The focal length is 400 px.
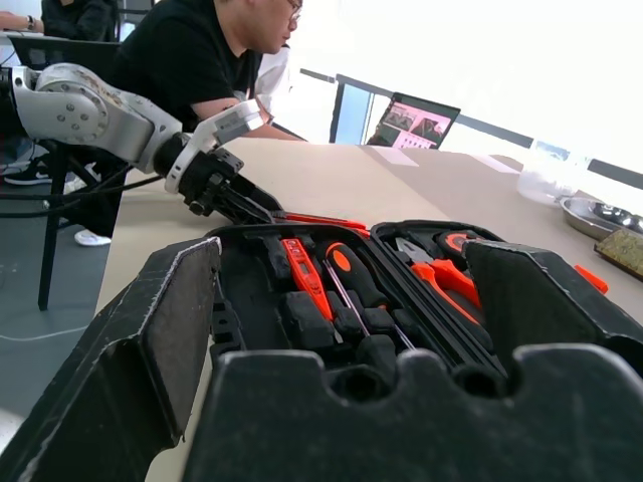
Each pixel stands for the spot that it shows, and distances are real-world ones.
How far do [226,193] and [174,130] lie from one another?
0.260ft

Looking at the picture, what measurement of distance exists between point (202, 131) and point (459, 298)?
259 mm

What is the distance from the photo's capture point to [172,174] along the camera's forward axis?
1.146 feet

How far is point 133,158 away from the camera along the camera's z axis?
36.6cm

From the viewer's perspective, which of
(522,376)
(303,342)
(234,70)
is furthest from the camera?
(234,70)

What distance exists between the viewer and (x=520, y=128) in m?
1.03

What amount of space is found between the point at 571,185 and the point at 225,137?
55.6 cm

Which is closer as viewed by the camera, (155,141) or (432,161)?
(155,141)

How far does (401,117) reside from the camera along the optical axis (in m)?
1.22

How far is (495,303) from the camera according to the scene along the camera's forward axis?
8.8 centimetres

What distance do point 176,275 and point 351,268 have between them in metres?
0.25

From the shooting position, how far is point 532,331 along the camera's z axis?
2.85 inches

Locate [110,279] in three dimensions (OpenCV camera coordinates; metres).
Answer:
(-0.157, 0.031, 0.296)

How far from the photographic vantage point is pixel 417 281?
0.995 feet

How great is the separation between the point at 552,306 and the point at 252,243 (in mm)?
286

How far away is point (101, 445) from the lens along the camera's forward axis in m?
0.06

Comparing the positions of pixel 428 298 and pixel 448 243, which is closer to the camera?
pixel 428 298

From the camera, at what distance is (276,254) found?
32.0 cm

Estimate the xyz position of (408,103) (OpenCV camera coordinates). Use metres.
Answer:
(0.271, -0.405, 1.200)

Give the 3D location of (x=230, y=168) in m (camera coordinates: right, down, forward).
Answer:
(-0.080, -0.063, 0.360)

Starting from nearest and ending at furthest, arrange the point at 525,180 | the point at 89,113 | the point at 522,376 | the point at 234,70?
the point at 522,376, the point at 89,113, the point at 525,180, the point at 234,70

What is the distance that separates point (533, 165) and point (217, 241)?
0.68 m

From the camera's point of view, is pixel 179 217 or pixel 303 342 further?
pixel 179 217
